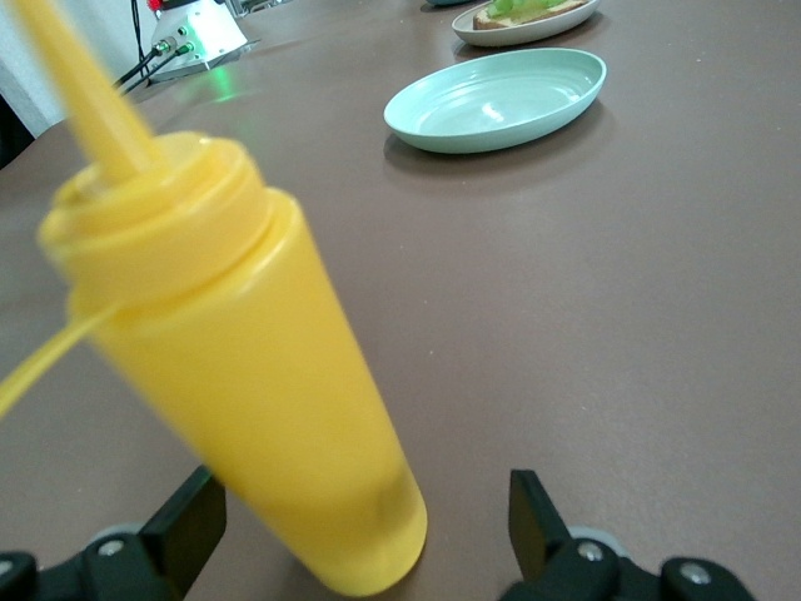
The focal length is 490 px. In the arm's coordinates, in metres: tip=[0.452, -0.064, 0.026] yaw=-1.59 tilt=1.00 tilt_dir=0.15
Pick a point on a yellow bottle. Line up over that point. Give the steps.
Yellow bottle: pixel (250, 376)
Going straight down, the gripper lands at: (371, 478)
Error right in the image ≈ 0.003 m
Error up in the image ≈ -0.026 m (measured parallel to the ground, though from here the point appears above the landing spot)
Image right, in the arm's axes = (cos(yaw), sin(yaw)) = (cos(-1.59), sin(-1.59)) = (-0.019, -1.000)
Image up, in the arm's axes = (-sin(yaw), cos(yaw)) = (1.000, -0.019)
Move = error right × image right + error up × image up = 0.003 × (-0.019, -1.000) + (-0.026) × (1.000, -0.019) = (-0.026, -0.003) m
New position = tip + move = (0.452, -0.064) + (-0.026, -0.003) = (0.426, -0.067) m
Distance to move = √((-0.026)² + (-0.003)²) = 0.026 m
Lined up to begin with (within 0.02 m)? 0.026 ≥ 0.02, so no
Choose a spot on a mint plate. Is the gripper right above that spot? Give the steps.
Mint plate: pixel (501, 100)
Going straight down, the gripper lands at: (371, 478)
Error right in the image ≈ 0.105 m
Error up in the image ≈ 0.392 m
Image right, in the arm's axes = (cos(yaw), sin(yaw)) = (cos(-1.59), sin(-1.59)) = (-0.019, -1.000)
Image up, in the arm's axes = (-sin(yaw), cos(yaw)) = (1.000, -0.019)
Move = error right × image right + error up × image up = 0.105 × (-0.019, -1.000) + 0.392 × (1.000, -0.019) = (0.390, -0.112) m
New position = tip + move = (0.452, -0.064) + (0.390, -0.112) = (0.842, -0.176) m
Distance to move = √(0.390² + (-0.112)²) = 0.406 m
Lined up (within 0.02 m)? 0.406 ≥ 0.02, so no
